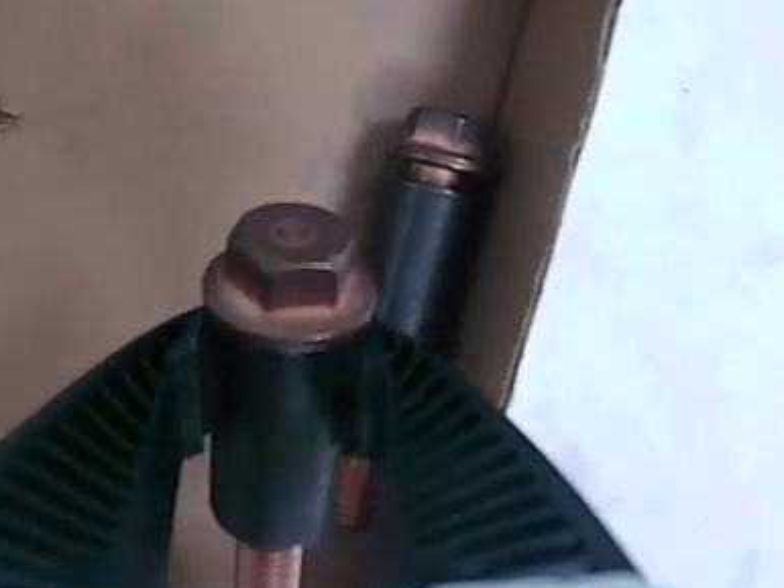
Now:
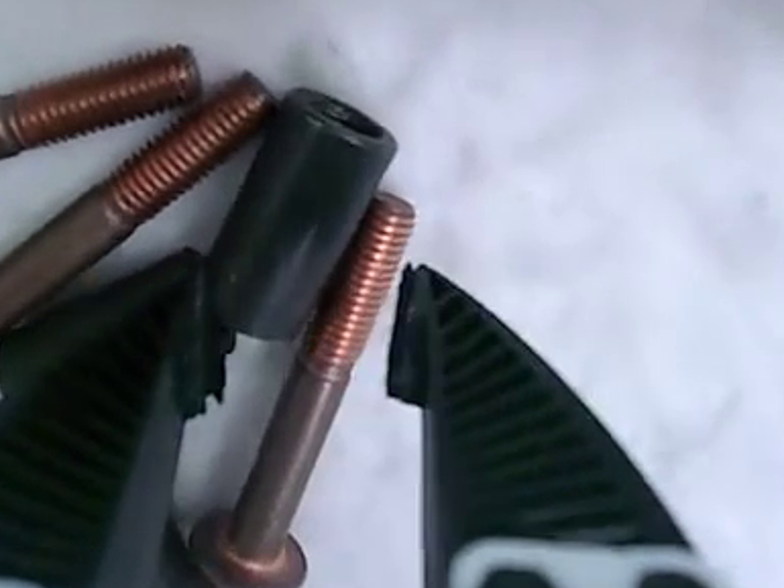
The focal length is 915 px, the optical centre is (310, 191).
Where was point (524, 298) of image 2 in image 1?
out of view
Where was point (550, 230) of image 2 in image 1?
out of view
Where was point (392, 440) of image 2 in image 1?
out of view
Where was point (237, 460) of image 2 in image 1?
out of view
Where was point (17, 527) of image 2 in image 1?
on the gripper
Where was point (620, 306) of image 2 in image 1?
out of view
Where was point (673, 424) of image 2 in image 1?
out of view
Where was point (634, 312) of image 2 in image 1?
out of view
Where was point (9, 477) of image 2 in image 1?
on the gripper
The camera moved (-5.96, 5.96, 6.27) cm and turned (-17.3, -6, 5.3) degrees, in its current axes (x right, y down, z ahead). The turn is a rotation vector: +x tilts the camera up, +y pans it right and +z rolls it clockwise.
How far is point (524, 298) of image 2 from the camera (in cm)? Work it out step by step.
In image 1: out of view, so can't triangulate
Depth by eye ≈ 14.7 cm
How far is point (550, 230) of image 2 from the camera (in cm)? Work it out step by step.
In image 1: out of view, so can't triangulate
Depth by eye ≈ 14.4 cm
